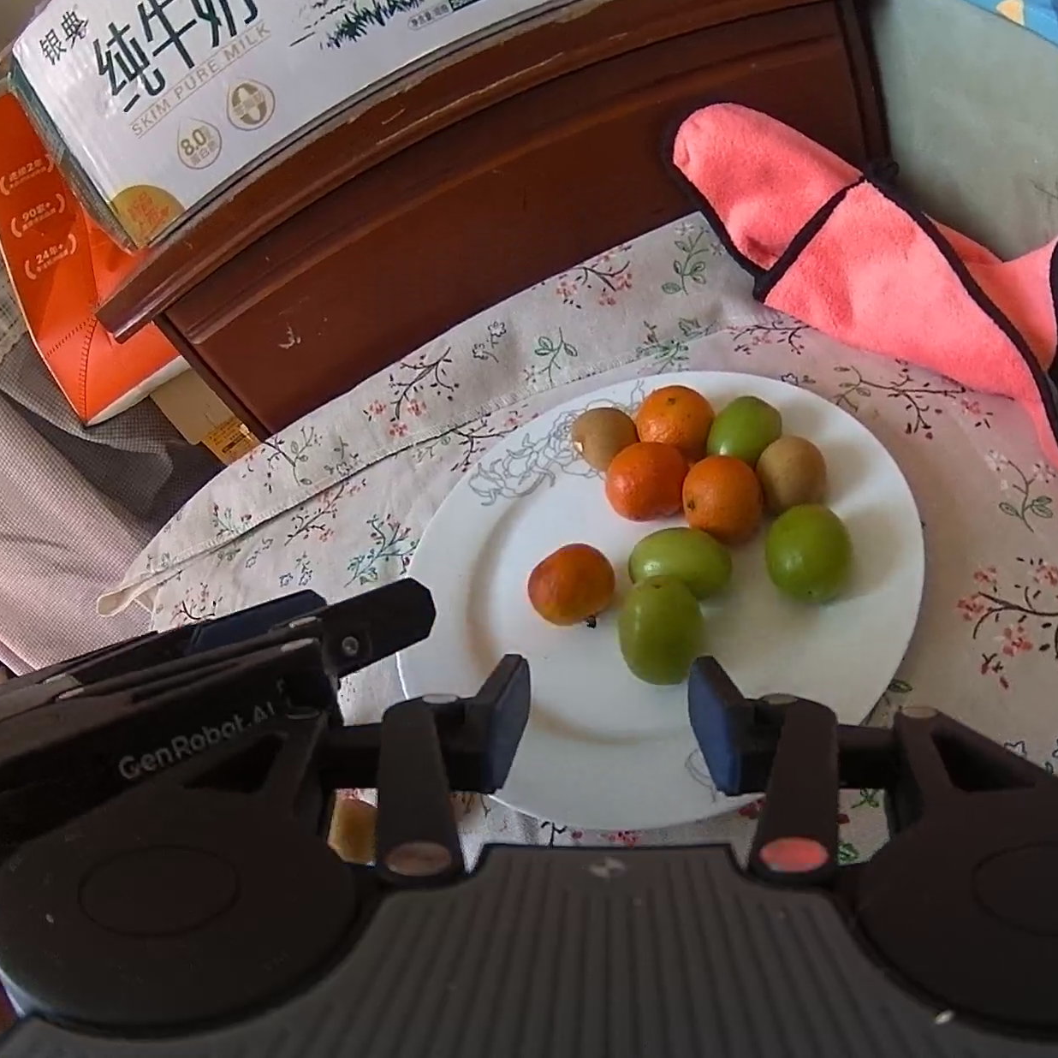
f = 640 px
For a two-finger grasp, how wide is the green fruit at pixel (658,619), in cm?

2.7 centimetres

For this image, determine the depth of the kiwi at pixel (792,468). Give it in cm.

22.0 centimetres

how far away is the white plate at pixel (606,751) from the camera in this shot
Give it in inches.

7.8 inches

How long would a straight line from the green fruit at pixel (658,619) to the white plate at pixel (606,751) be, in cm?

4.7 centimetres

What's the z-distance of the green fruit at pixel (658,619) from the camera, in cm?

19.6 centimetres

